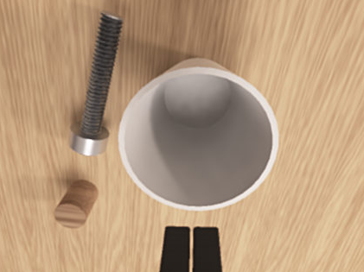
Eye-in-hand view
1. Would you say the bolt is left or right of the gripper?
From what I can see, left.
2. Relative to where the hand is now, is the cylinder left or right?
From what I can see, left.
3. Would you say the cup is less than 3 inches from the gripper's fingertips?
No
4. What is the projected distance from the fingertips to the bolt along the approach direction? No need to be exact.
Around 5 inches forward.
